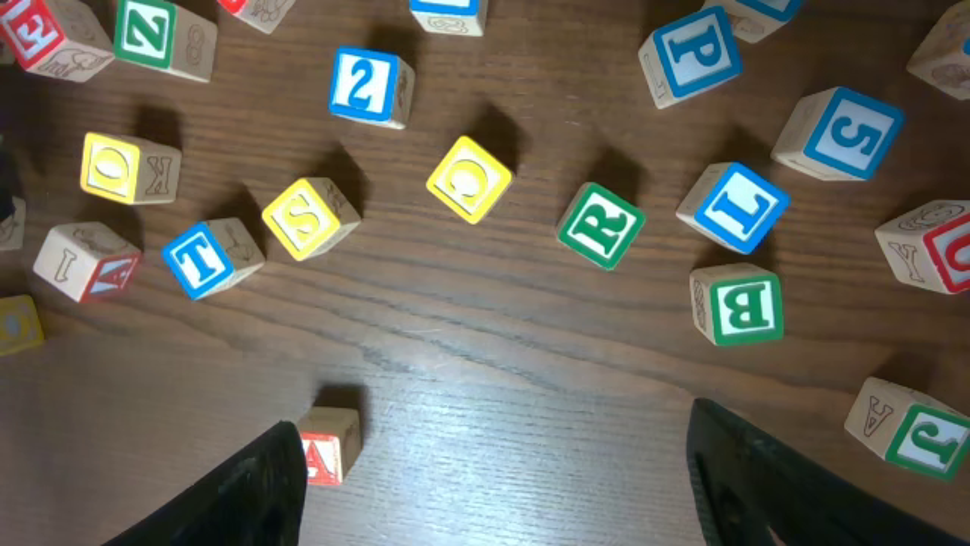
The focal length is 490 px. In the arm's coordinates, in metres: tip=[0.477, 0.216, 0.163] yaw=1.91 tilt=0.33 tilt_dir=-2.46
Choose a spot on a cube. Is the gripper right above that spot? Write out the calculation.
Cube: pixel (914, 431)
Going straight down, the gripper lands at: (516, 298)
Offset right in the picture ≈ 0.180 m
Offset up in the picture ≈ -0.051 m
Picture right, in the arm's axes = (cos(yaw), sin(yaw)) = (cos(1.91), sin(1.91)) = (-0.333, 0.943)
Picture up, in the arm's axes = (-sin(yaw), cos(yaw)) = (-0.943, -0.333)
Move = offset right × picture right + offset up × picture up = 0.180 × (-0.333, 0.943) + (-0.051) × (-0.943, -0.333) = (-0.012, 0.187) m
Target = tip + move = (0.477, 0.216) + (-0.012, 0.187) = (0.465, 0.403) m
Length of the move = √((-0.012)² + 0.187²) = 0.187 m
Lined up (within 0.02 m)? 0.187 ≥ 0.02, so no
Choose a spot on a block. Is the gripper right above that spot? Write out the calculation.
Block: pixel (843, 126)
Going straight down, the gripper lands at: (516, 298)
Offset right in the picture ≈ 0.135 m
Offset up in the picture ≈ 0.081 m
Picture right, in the arm's axes = (cos(yaw), sin(yaw)) = (cos(1.91), sin(1.91)) = (-0.333, 0.943)
Picture up, in the arm's axes = (-sin(yaw), cos(yaw)) = (-0.943, -0.333)
Move = offset right × picture right + offset up × picture up = 0.135 × (-0.333, 0.943) + 0.081 × (-0.943, -0.333) = (-0.121, 0.100) m
Target = tip + move = (0.477, 0.216) + (-0.121, 0.100) = (0.356, 0.316) m
Length of the move = √((-0.121)² + 0.100²) = 0.157 m
Lined up (within 0.02 m)? 0.157 ≥ 0.02, so no
